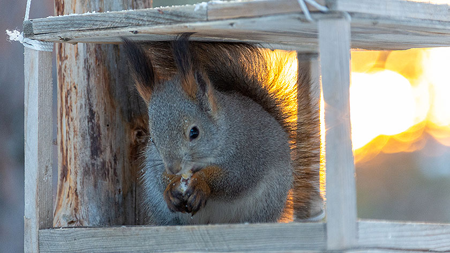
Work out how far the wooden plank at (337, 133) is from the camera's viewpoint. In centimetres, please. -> 73.4 centimetres.
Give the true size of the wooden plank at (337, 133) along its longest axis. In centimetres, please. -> 19.0 centimetres.
